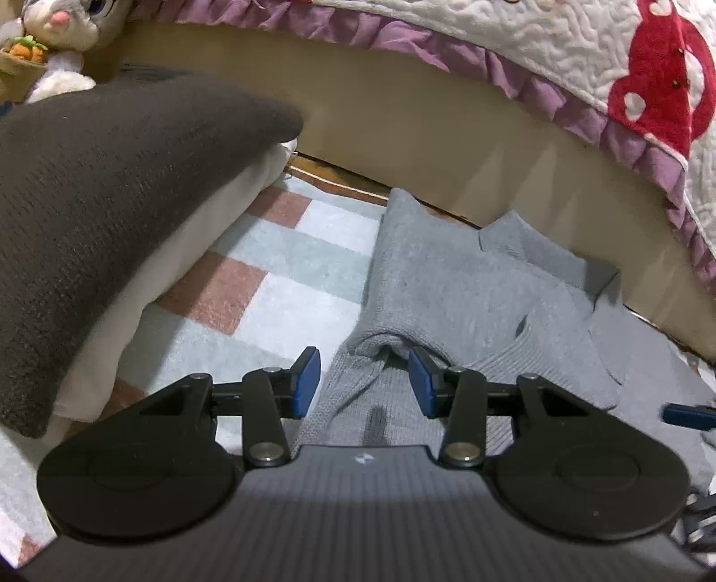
Which of the white pillow at (170, 278) and the point at (131, 241) is at the greater distance from the camera? Answer in a sentence.
Answer: The white pillow at (170, 278) is deeper.
checking depth order, the dark grey cushion at (112, 215) or the grey knitted sweater at (452, 291) nearer the camera? Answer in a sentence.
Answer: That's the dark grey cushion.
How much larger is the depth of the checked rug at (278, 278) than that of the point at (598, 497)? Answer in a sentence.
Answer: That's about 9.1 in.
closest to cam between the point at (254, 421) and the quilted white-and-red cover at (581, 67)? Answer in a sentence.
Answer: I'd say the point at (254, 421).
What's the distance to the point at (546, 310) from the camera position? Tell me briefly.
Answer: Roughly 12.3 in.
Please report the distance between the lens and the point at (262, 13). Tell me briefly.
Answer: 11.5 in from the camera.
Determine whether the point at (341, 393) or the point at (499, 191) is closer to the camera. Tell me briefly.
Answer: Looks like the point at (341, 393).
